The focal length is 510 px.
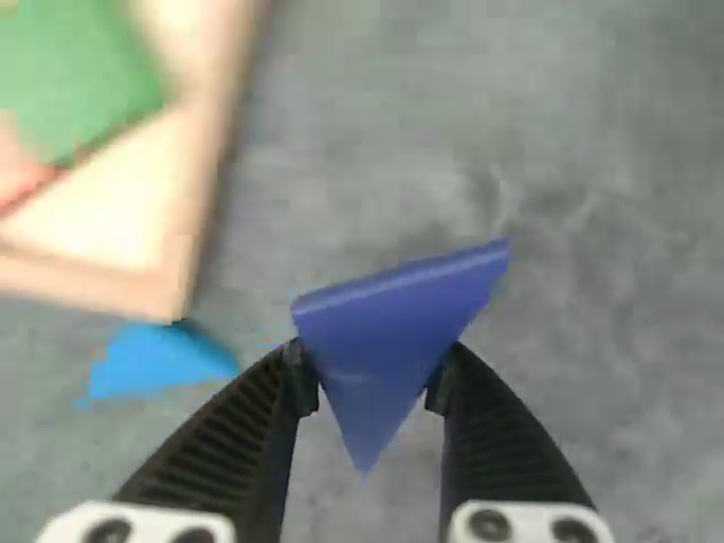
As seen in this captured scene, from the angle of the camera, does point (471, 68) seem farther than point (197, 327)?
No

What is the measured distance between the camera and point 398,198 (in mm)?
150

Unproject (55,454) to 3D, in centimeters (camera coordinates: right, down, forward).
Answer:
(-10.1, 6.4, 17.4)

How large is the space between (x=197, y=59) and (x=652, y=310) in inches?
6.18

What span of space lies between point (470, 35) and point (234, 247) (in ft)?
0.289

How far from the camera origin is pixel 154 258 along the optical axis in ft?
0.479

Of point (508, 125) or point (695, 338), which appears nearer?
point (508, 125)

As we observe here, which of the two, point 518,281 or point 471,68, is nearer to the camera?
point 471,68

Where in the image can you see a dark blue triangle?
(396,318)

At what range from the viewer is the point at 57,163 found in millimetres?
134

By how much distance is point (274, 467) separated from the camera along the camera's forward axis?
0.093 m

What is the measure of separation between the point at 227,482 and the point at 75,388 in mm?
108

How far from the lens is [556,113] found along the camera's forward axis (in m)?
0.144

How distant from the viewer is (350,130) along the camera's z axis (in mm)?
143

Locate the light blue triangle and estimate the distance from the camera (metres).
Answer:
[153, 358], 0.154 metres

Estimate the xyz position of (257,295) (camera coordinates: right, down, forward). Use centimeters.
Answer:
(-3.1, 0.9, 15.9)

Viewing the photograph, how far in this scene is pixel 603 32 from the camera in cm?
13.8

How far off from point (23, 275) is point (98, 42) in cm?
6.7

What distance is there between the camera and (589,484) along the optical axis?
193 millimetres
